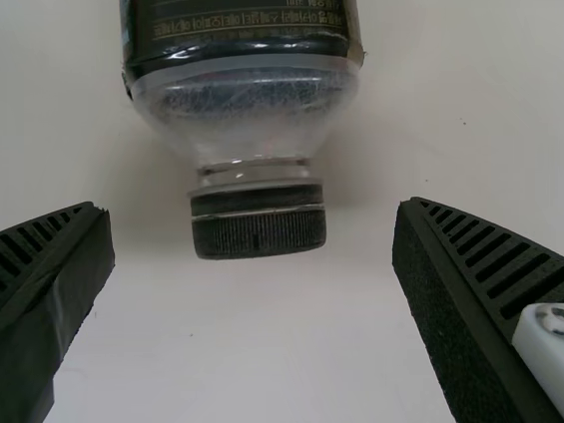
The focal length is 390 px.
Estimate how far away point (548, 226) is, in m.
0.163
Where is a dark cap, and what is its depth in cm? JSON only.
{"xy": [270, 220], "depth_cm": 10.9}
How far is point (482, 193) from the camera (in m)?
0.161
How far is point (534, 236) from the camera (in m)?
0.162
